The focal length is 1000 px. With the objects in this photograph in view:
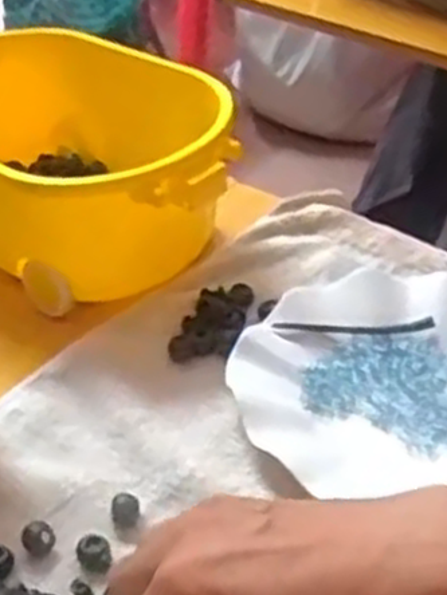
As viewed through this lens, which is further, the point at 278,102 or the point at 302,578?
the point at 278,102

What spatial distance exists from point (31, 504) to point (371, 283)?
24.0 cm

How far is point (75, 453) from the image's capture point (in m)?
0.521

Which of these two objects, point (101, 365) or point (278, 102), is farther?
point (278, 102)

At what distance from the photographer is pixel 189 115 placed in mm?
660

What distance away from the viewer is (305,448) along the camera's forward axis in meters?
0.511

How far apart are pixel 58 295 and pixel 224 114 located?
15.1cm

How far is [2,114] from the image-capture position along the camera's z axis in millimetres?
731

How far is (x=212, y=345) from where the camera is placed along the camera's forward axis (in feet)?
1.903

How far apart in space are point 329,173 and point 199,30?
452 millimetres

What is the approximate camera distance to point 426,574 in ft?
1.161

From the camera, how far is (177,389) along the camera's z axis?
1.831ft

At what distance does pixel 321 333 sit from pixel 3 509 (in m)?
0.203

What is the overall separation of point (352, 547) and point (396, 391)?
18.9cm

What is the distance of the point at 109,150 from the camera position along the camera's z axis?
715mm

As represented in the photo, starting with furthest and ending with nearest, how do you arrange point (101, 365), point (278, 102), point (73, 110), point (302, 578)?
point (278, 102), point (73, 110), point (101, 365), point (302, 578)

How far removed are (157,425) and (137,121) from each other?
24.8 centimetres

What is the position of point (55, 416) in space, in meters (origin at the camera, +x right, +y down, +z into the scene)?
(-0.092, 0.065, 0.541)

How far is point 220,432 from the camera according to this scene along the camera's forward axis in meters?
0.531

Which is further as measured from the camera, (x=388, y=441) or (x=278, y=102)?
(x=278, y=102)

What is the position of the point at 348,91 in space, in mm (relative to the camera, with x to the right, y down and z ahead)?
(209, -349, 1714)

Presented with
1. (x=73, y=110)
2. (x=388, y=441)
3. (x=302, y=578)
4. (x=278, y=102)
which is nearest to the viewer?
(x=302, y=578)

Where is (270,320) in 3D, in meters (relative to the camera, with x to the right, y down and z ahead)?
(0.026, 0.013, 0.573)
